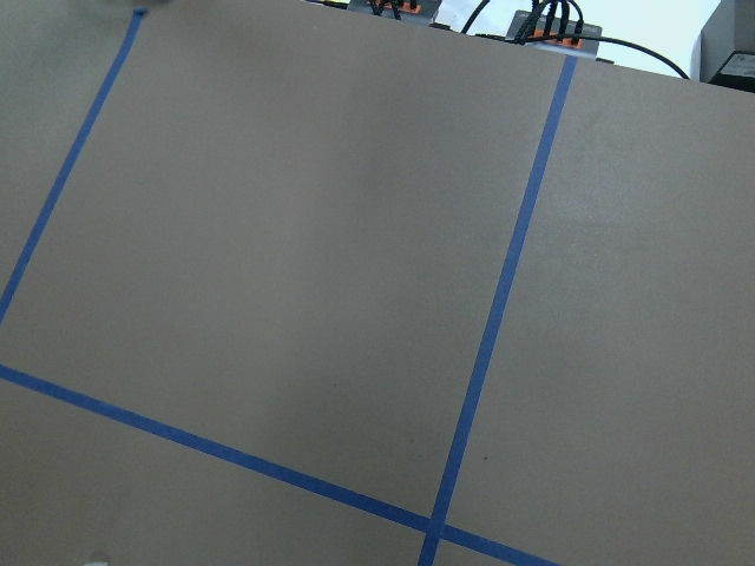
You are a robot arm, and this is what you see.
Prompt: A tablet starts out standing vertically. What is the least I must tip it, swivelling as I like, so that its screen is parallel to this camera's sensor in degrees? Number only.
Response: 75

